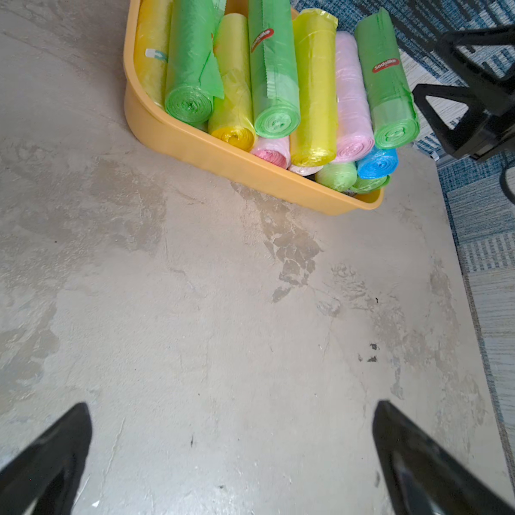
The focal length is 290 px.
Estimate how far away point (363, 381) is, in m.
0.382
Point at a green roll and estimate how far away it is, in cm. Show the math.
Location: (274, 79)
Edges: (250, 70), (296, 67)
Size in the image = sqrt((296 - 250)^2 + (70 - 67)^2) = 46 px
Actual size ≈ 4.0 cm
Distance = focal length * actual size / size in the image = 290 * 4.0 / 46 = 25.2 cm
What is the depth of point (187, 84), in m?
0.244
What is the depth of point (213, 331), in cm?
28.7
